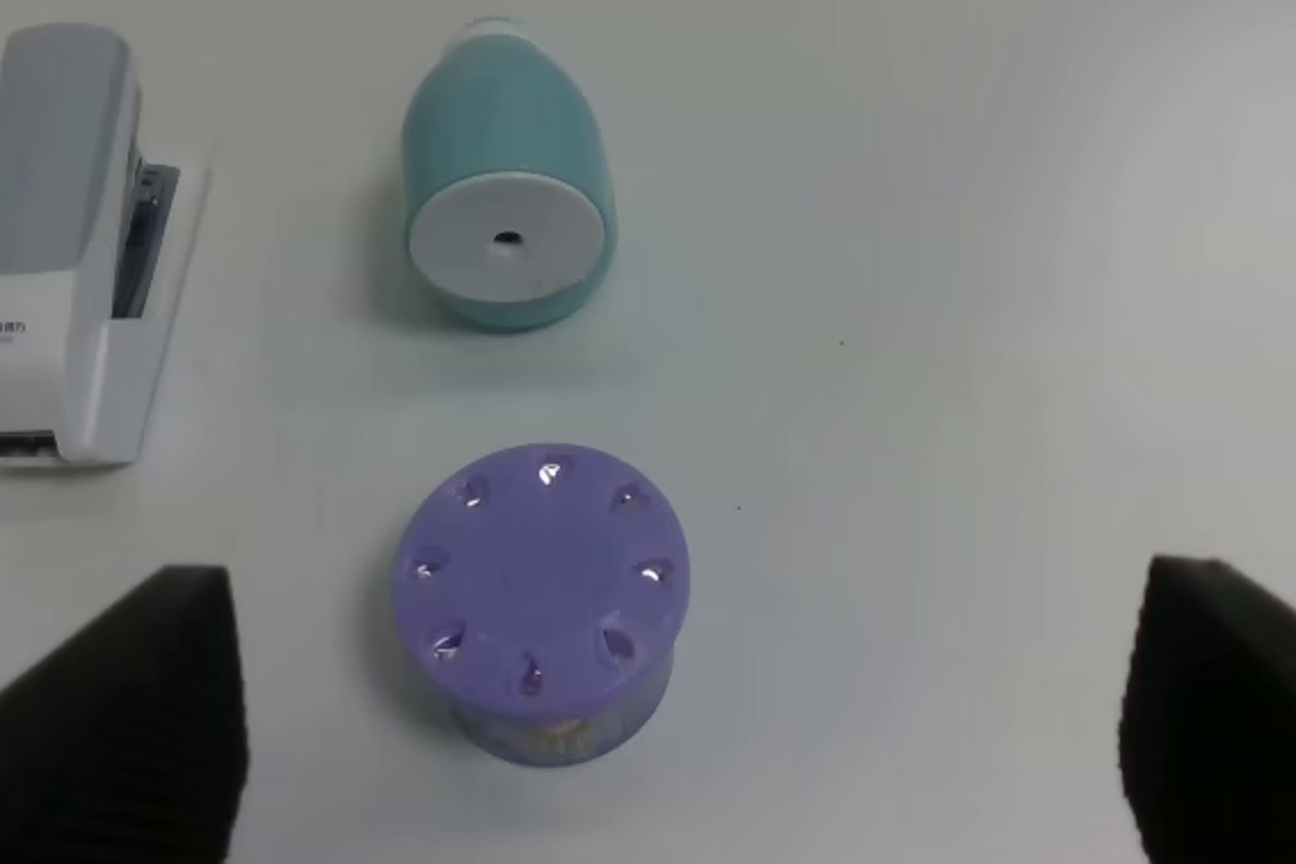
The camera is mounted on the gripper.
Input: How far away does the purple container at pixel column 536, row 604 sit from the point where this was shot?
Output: around 34.7 cm
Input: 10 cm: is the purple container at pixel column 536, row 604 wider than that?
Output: no
